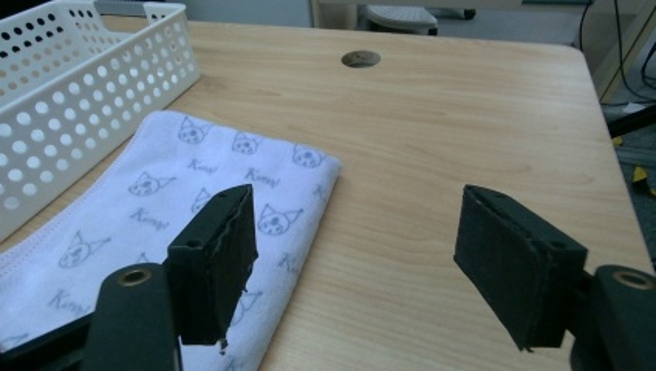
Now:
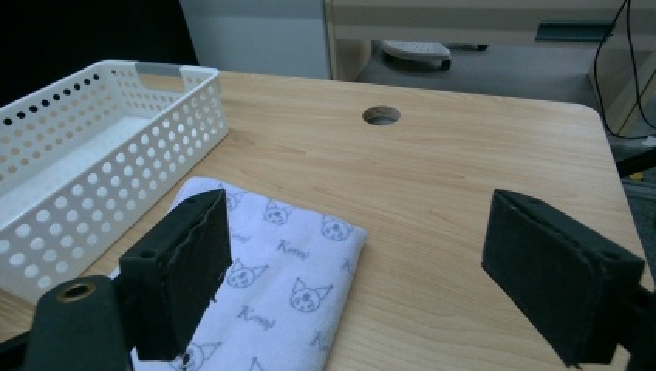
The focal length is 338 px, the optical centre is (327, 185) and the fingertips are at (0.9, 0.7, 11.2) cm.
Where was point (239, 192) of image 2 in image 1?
[205, 125]
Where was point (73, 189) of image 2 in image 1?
[18, 117]
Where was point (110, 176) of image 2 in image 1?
[63, 108]
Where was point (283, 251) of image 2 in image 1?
[252, 179]
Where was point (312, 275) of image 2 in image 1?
[281, 200]
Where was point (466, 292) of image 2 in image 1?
[444, 218]
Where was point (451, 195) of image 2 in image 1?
[431, 130]
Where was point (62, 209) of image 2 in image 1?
[7, 137]
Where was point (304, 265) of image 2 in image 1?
[273, 191]
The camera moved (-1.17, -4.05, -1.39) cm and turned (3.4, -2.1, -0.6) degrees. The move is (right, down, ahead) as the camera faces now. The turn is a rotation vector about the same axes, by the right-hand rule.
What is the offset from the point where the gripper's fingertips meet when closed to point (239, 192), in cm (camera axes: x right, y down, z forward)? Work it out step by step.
In image 1: (205, 125)
Lens distortion: small
Corrected for the turn = (205, 125) rotated by (-3.4, 2.1, 0.6) degrees = (220, 145)
Shift in y = 145 − 192 = -47 px
Pixels from centre = 145 − 185 = -40 px
Depth = (focal length × move down − pixels from centre × move ahead) ÷ shift = (338 × (-4.05) − (-40) × (-1.39)) ÷ (-47) = (-1368.9 − 55.6) ÷ (-47) = -1424.5 ÷ (-47) = 30.3 cm
Right of the camera = (x − centre x) × depth ÷ focal length = (239 − 327) × 30.3 ÷ 338 = -7.9 cm
Down from the camera = (y − centre y) × depth ÷ focal length = (192 − 185) × 30.3 ÷ 338 = 0.6 cm
From the fingertips = (right, down, depth) − fingertips = (-7.9, 0.6, 30.3) − (0.9, 0.7, 11.2) = (-8.8, -0.1, 19.1) cm
Between the fingers? no
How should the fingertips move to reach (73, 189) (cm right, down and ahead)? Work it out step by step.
In image 1: (18, 117)
Lens distortion: small
Corrected for the turn = (18, 117) rotated by (-3.4, 2.1, 0.6) degrees = (44, 136)
Shift in y = 136 − 189 = -53 px
Pixels from centre = 136 − 185 = -49 px
Depth = (focal length × move down − pixels from centre × move ahead) ÷ shift = (338 × (-4.05) − (-49) × (-1.39)) ÷ (-53) = (-1368.9 − 68.11) ÷ (-53) = -1437.01 ÷ (-53) = 27.1 cm
Right of the camera ≈ -20.6 cm
Down from the camera ≈ 0.3 cm
From the fingertips = (right, down, depth) − fingertips = (-20.6, 0.3, 27.1) − (0.9, 0.7, 11.2) = (-21.5, -0.4, 15.9) cm
Between the fingers? no
